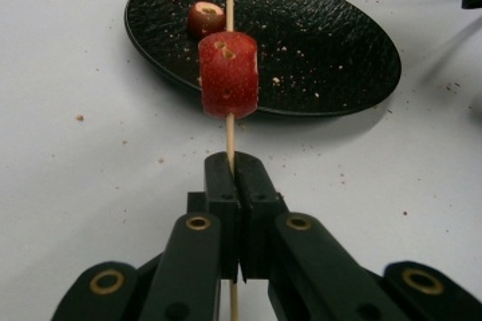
**Question:** If the robot picked up the black plate at [331, 60], would it need to carry it left or right to reach the red-skinned fruit chunk?
**Answer:** left

**Question:** Taking the red-skinned fruit chunk as the reference, is the black plate at [331, 60] closer or farther from the camera's point of view?
**Answer:** farther

**Question:** With fingers that open to 30 millimetres, is the red-skinned fruit chunk too wide for the gripper to close around it? True or false?
**Answer:** false

